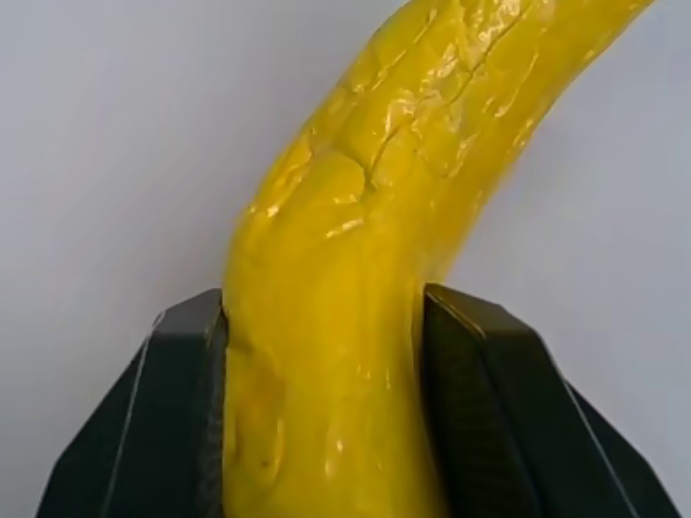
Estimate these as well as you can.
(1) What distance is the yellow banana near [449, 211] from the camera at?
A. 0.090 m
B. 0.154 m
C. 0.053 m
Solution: A
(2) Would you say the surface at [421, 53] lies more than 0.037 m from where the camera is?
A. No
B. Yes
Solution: B
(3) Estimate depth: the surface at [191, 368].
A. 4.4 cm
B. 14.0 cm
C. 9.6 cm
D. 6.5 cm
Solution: D
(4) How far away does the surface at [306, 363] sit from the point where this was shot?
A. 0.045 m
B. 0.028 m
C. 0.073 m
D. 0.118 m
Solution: C
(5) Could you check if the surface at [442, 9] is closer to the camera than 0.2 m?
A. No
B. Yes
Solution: B
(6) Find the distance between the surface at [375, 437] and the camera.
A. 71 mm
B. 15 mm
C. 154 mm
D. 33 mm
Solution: A
